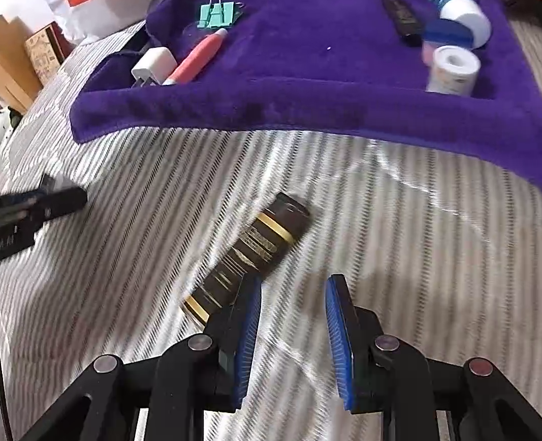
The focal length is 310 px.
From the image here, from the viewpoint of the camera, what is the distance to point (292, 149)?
0.183 meters

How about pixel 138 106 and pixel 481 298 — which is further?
pixel 138 106

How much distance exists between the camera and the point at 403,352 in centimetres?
7.4

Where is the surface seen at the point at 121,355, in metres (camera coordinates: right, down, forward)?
(-0.087, 0.078, 0.154)

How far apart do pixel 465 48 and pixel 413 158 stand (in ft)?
0.293

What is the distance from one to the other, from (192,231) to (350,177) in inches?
3.71

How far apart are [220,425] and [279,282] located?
79mm

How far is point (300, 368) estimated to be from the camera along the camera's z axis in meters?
0.131

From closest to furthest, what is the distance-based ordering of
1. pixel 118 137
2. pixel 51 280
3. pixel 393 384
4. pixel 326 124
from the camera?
1. pixel 393 384
2. pixel 326 124
3. pixel 51 280
4. pixel 118 137

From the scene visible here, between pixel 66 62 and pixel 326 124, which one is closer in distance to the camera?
pixel 326 124

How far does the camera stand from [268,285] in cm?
15.2

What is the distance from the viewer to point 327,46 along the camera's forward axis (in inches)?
8.35

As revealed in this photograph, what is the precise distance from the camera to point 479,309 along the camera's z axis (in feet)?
0.391

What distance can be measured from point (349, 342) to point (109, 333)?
147 millimetres

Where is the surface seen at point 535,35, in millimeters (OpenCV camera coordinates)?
(255, -178, 180)

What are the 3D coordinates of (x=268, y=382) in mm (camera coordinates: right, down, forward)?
(-2, 75, 131)

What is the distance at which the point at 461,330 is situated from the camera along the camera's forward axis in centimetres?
11.8

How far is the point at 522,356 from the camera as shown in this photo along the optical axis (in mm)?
101

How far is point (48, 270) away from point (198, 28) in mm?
267

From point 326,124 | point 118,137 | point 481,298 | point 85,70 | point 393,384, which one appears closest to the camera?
point 393,384

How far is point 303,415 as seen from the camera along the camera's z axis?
0.120 meters

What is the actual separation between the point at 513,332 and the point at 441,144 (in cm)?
10.8

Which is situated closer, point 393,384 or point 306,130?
point 393,384
